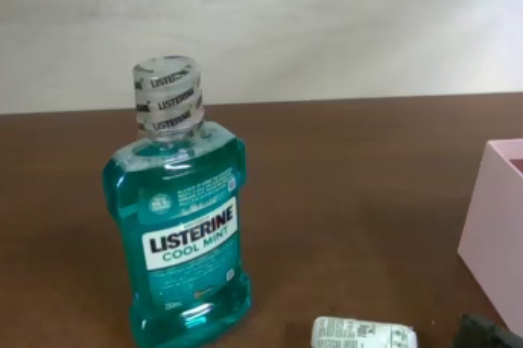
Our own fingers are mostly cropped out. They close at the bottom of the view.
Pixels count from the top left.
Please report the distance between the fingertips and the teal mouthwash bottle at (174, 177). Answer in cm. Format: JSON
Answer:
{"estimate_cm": 14.6}
